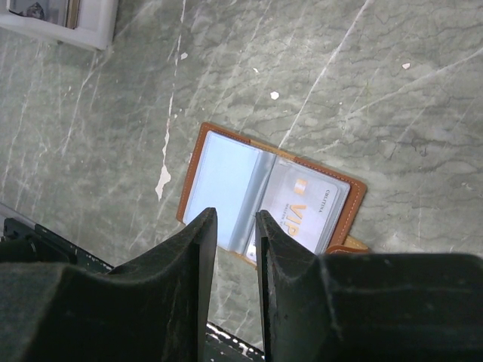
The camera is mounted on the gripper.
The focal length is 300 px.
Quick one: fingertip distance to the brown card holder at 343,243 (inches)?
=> About 4 in
